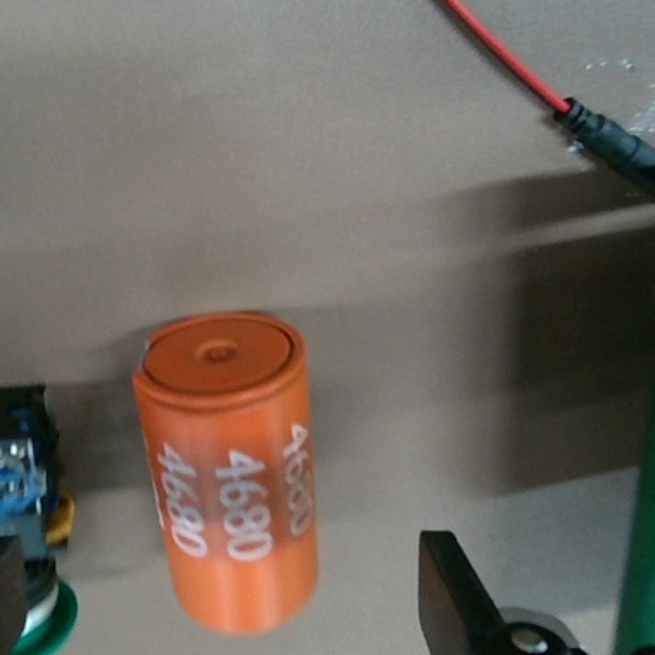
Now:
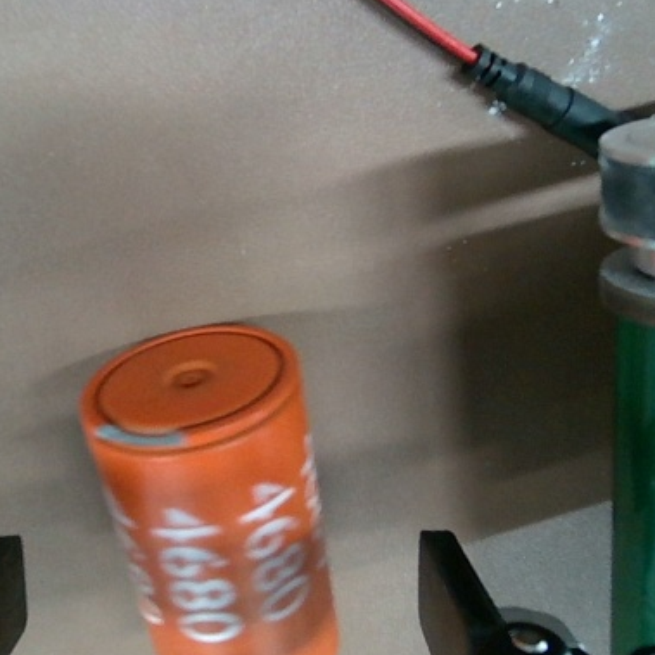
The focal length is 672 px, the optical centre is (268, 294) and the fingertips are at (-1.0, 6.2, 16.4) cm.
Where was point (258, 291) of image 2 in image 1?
[345, 279]
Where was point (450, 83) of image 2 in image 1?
[542, 125]
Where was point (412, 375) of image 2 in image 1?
[478, 353]
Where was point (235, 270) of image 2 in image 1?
[325, 262]
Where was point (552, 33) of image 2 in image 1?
[626, 92]
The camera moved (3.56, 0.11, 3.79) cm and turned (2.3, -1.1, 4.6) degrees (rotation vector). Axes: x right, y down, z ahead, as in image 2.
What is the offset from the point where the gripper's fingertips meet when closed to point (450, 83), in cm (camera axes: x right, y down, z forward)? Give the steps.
Match in image 1: (542, 125)
Lens distortion: small
With the camera's turn undone = (542, 125) rotated by (-2.3, 1.1, -4.6) degrees = (541, 130)
Shift in x = 541 − 450 = 91 px
Pixels from centre = 541 − 268 = 273 px
Depth = (focal length × move right − pixels from centre × move ahead) ÷ shift = (672 × 3.56 − 273 × 3.79) ÷ 91 = (2392.32 − 1034.67) ÷ 91 = 1357.65 ÷ 91 = 14.9 cm
Right of the camera = (x − centre x) × depth ÷ focal length = (450 − 268) × 14.9 ÷ 672 = 4.0 cm
Down from the camera = (y − centre y) × depth ÷ focal length = (83 − 294) × 14.9 ÷ 672 = -4.7 cm
From the fingertips = (right, down, depth) − fingertips = (4.0, -4.7, 14.9) − (-1.0, 6.2, 16.4) = (5.0, -10.9, -1.5) cm
Is that point where the fingertips would close? no
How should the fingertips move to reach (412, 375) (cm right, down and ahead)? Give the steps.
Match in image 1: (478, 353)
Lens distortion: small
With the camera's turn undone = (478, 353) rotated by (-2.3, 1.1, -4.6) degrees = (498, 363)
Shift in x = 498 − 412 = 86 px
Pixels from centre = 498 − 268 = 230 px
Depth = (focal length × move right − pixels from centre × move ahead) ÷ shift = (672 × 3.56 − 230 × 3.79) ÷ 86 = (2392.32 − 871.7) ÷ 86 = 1520.62 ÷ 86 = 17.7 cm
Right of the camera = (x − centre x) × depth ÷ focal length = (412 − 268) × 17.7 ÷ 672 = 3.8 cm
Down from the camera = (y − centre y) × depth ÷ focal length = (375 − 294) × 17.7 ÷ 672 = 2.1 cm
From the fingertips = (right, down, depth) − fingertips = (3.8, 2.1, 17.7) − (-1.0, 6.2, 16.4) = (4.8, -4.1, 1.3) cm
Is that point where the fingertips would close? no
